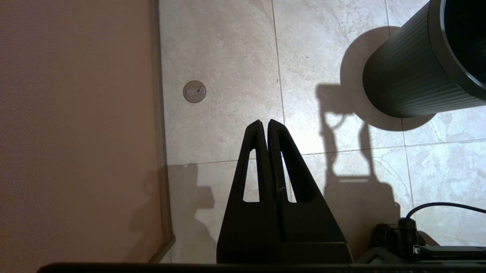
Any idea how wide the round floor plug is? Answer in mm. No need to be exact. Answer: approx. 60 millimetres
